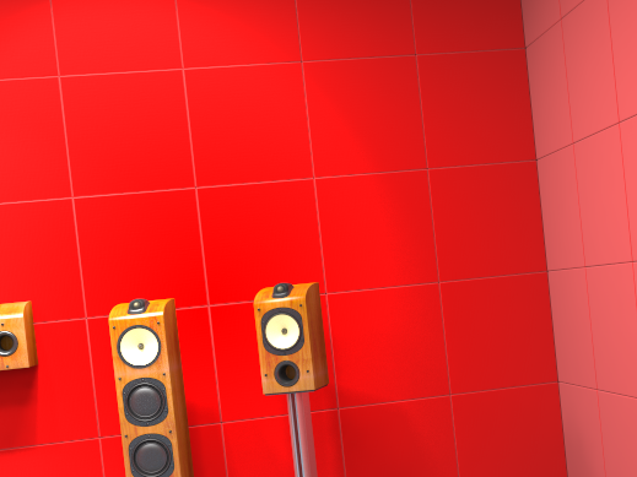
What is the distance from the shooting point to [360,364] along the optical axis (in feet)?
15.4

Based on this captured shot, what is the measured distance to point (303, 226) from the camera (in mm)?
4714

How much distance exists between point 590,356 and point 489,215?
82cm

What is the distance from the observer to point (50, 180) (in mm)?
4622

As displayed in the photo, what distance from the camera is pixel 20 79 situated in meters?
4.64

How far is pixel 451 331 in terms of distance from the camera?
4748 millimetres

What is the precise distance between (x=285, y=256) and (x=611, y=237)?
1420 mm

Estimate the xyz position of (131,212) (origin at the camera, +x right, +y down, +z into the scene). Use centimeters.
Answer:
(-77, -10, 465)

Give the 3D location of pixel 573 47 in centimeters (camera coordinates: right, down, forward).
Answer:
(100, -75, 425)

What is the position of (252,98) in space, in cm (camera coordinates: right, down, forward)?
(-28, -59, 473)

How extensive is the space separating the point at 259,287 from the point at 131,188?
0.67m

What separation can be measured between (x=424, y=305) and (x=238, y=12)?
1.47 m

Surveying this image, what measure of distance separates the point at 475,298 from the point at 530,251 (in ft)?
1.08

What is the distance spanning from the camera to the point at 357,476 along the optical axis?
15.3 ft

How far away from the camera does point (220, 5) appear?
15.5 feet

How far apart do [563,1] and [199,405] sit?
7.31 feet

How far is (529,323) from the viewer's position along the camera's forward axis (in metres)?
4.78

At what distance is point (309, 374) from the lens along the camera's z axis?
4.10m
